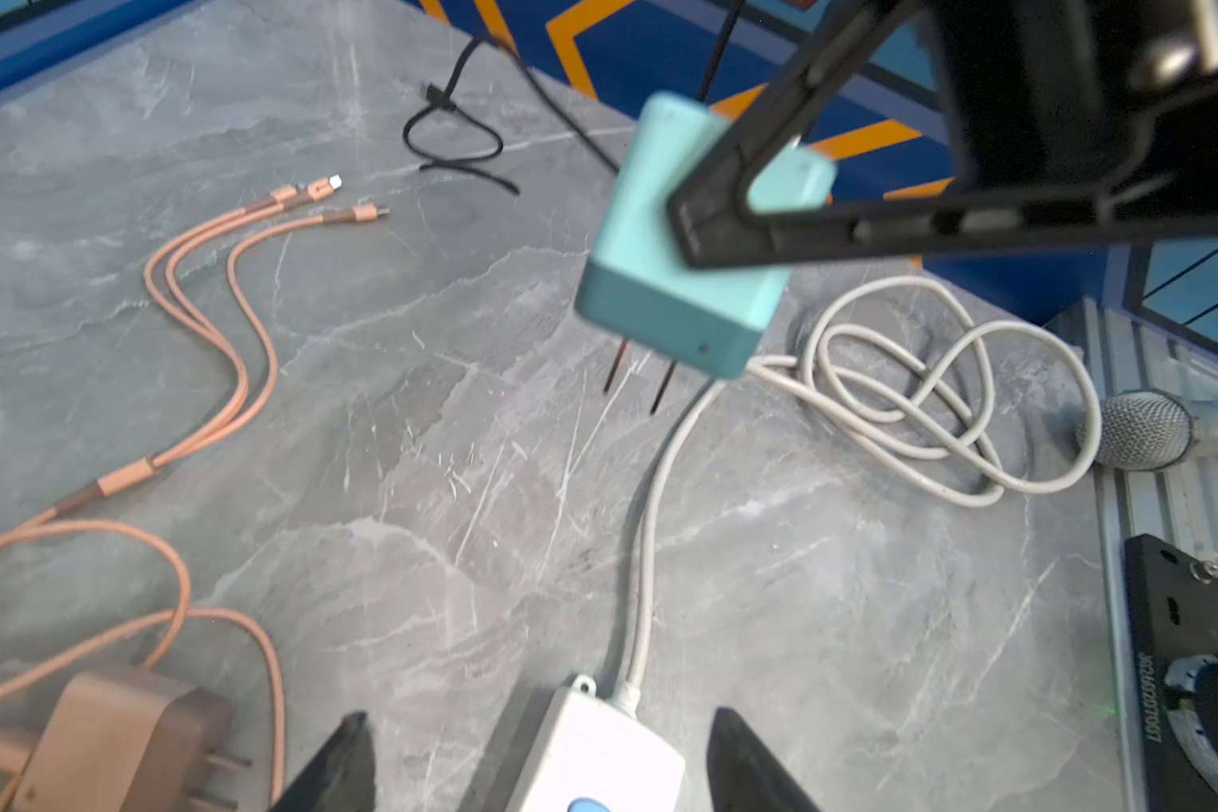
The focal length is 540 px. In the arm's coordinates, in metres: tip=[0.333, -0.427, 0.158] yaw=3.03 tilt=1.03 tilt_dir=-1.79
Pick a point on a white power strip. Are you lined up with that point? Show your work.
White power strip: pixel (593, 786)
Spot straight below the gripper: (483, 764)
Offset right in the image ≈ 0.038 m
Offset up in the image ≈ -0.007 m
Image right, in the arm's axes = (cos(yaw), sin(yaw)) = (cos(3.03), sin(3.03)) = (-0.994, 0.111)
Image up, in the arm's axes = (-sin(yaw), cos(yaw)) = (-0.111, -0.994)
Move = offset right · image right + offset up · image up = 0.038 · (-0.994, 0.111) + (-0.007) · (-0.111, -0.994) = (-0.037, 0.011) m
Target = tip + move = (0.333, -0.427) + (-0.037, 0.011) = (0.296, -0.416) m
Length of the move = √((-0.037)² + 0.011²) = 0.039 m
Lined up (within 0.02 m)? 0.039 ≥ 0.02, so no
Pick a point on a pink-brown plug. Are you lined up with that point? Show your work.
Pink-brown plug: pixel (128, 752)
Spot straight below the gripper: (483, 764)
Offset right in the image ≈ -0.115 m
Offset up in the image ≈ 0.002 m
Image right, in the arm's axes = (cos(yaw), sin(yaw)) = (cos(3.03), sin(3.03)) = (-0.994, 0.111)
Image up, in the arm's axes = (-sin(yaw), cos(yaw)) = (-0.111, -0.994)
Move = offset right · image right + offset up · image up = -0.115 · (-0.994, 0.111) + 0.002 · (-0.111, -0.994) = (0.114, -0.015) m
Target = tip + move = (0.333, -0.427) + (0.114, -0.015) = (0.447, -0.442) m
Length of the move = √(0.114² + (-0.015)²) = 0.115 m
Lined up (within 0.02 m)? 0.115 ≥ 0.02, so no
